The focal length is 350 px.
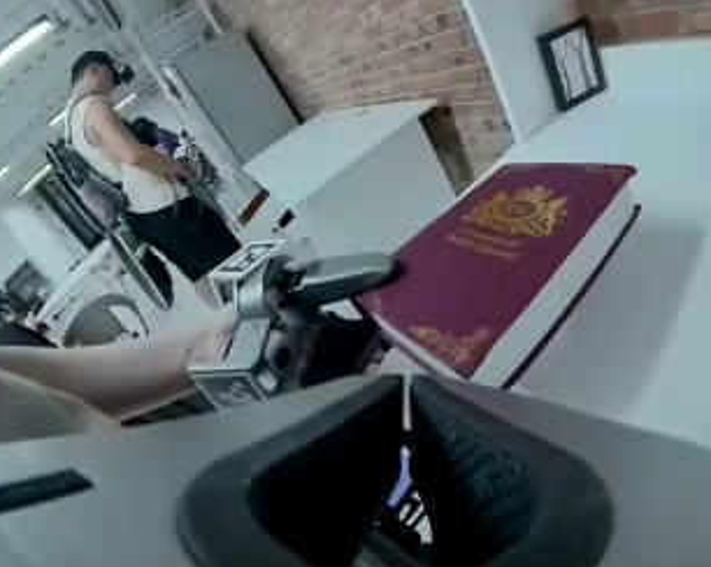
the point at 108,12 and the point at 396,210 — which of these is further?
the point at 108,12

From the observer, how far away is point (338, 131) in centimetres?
140.0

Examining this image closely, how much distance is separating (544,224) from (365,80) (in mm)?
1394

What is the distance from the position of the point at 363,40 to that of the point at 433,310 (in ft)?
4.319

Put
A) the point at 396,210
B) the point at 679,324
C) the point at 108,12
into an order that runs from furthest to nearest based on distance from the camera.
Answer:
the point at 108,12, the point at 396,210, the point at 679,324

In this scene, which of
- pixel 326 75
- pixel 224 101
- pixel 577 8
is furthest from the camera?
pixel 224 101

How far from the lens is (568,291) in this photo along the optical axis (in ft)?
0.700

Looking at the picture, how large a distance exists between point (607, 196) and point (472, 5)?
0.390 meters

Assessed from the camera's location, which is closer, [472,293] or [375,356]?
[472,293]

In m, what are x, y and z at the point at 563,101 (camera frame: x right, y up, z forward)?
(0.385, 0.330, 0.520)

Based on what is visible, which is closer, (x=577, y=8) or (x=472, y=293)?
(x=472, y=293)

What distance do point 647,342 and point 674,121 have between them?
38.0cm

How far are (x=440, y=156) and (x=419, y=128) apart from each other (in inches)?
11.21

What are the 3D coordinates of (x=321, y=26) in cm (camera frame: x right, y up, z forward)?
(-18.5, 111.3, 129.6)

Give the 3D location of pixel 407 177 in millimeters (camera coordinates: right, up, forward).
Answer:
(172, 354, 1133)

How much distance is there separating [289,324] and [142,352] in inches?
5.54

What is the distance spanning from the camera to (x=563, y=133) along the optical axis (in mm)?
491

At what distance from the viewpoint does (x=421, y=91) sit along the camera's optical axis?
1119 mm

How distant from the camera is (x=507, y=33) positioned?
439mm

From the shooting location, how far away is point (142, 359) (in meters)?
0.308

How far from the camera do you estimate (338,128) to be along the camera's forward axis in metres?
1.417

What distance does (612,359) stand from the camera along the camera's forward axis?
252 millimetres

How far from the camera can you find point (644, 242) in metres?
0.289
